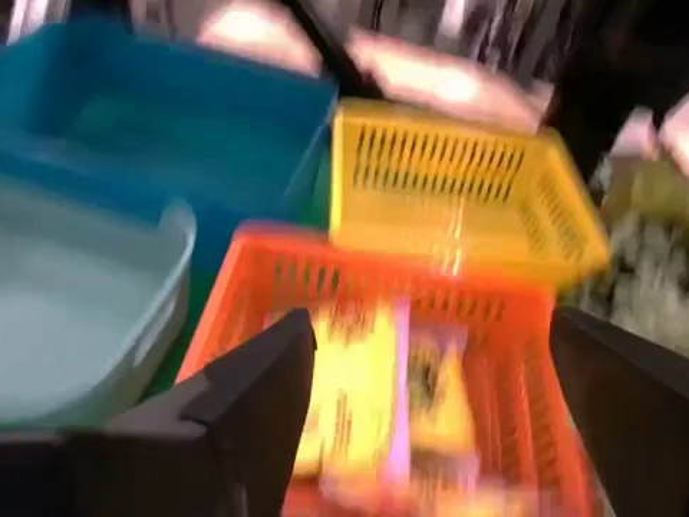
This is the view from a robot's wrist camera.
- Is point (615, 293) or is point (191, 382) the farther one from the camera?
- Point (615, 293)
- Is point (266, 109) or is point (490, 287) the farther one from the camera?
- Point (266, 109)
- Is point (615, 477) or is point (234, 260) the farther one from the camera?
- Point (234, 260)
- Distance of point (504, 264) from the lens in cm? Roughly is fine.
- 24 cm
